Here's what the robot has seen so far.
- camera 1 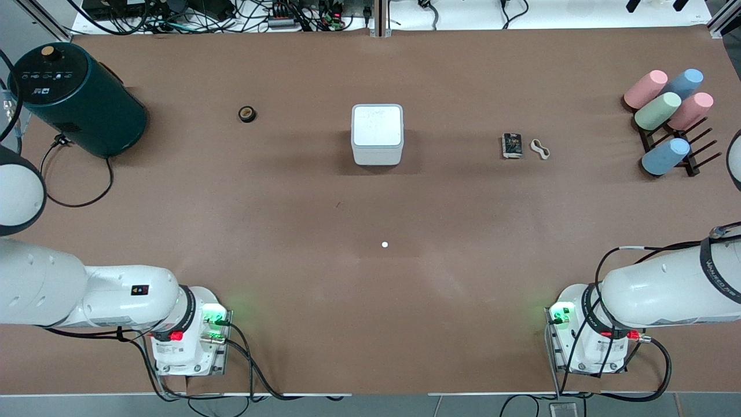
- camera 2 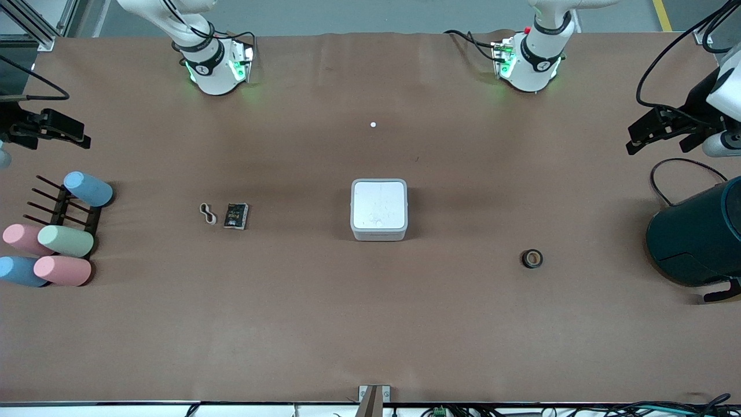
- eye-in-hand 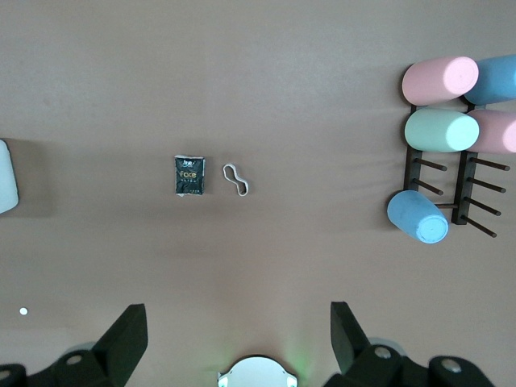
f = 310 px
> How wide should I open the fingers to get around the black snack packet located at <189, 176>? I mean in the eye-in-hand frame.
53 millimetres
